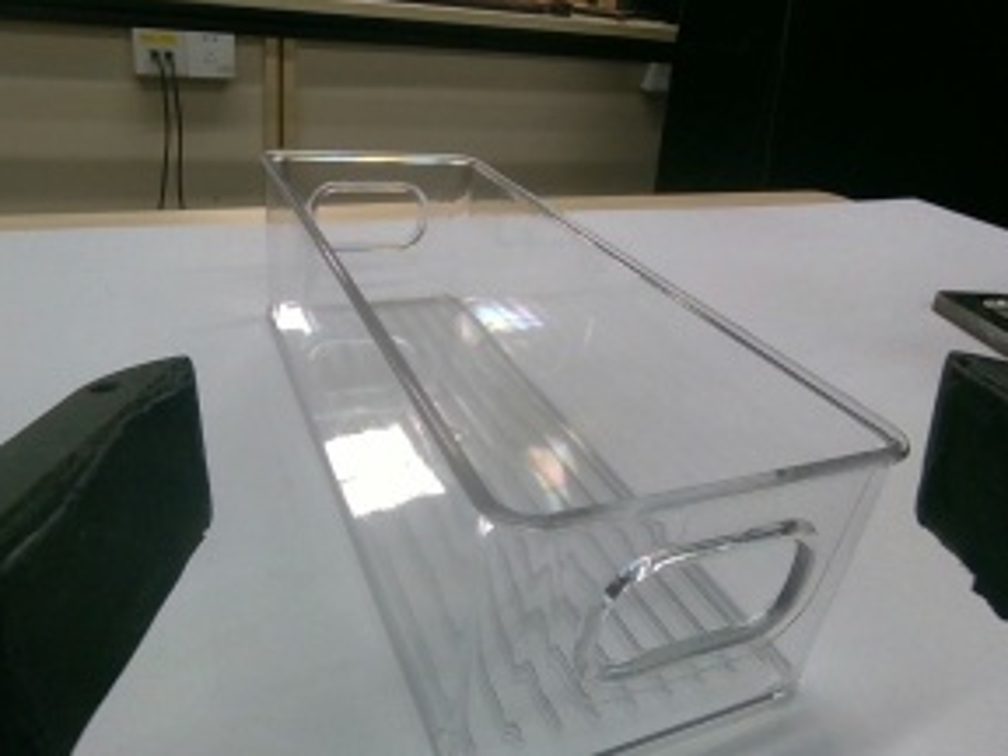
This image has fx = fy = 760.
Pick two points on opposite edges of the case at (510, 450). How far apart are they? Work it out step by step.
Real span: about 13.4 cm
Endpoints: (392, 637), (633, 260)
Span in the image = sqrt((633 - 392)^2 + (637 - 260)^2) = 447 px
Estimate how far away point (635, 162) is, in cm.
201.8
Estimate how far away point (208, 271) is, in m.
0.40
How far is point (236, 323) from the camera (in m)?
0.34
